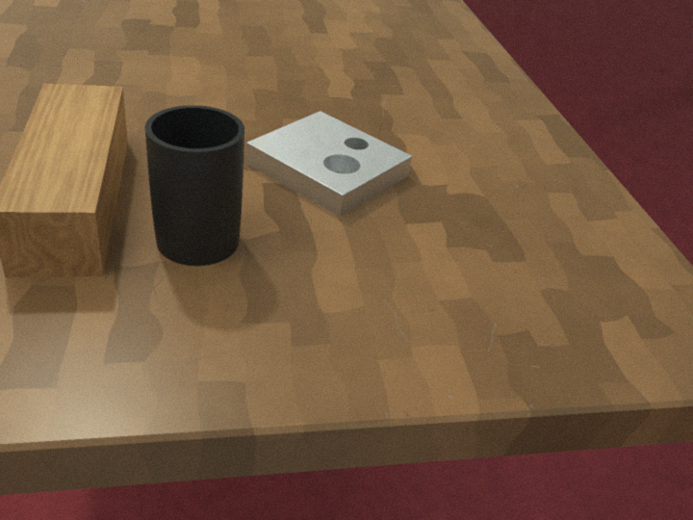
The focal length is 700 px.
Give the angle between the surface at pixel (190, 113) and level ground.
roughly 88°
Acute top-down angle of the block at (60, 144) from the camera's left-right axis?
roughly 81°
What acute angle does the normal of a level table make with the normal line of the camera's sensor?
roughly 52°
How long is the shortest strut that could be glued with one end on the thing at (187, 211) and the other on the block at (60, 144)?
roughly 0.021 m
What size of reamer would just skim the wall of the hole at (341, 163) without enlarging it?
roughly 0.022 m
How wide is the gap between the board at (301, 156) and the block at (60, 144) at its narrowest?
roughly 0.070 m
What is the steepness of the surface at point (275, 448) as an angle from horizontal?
roughly 90°
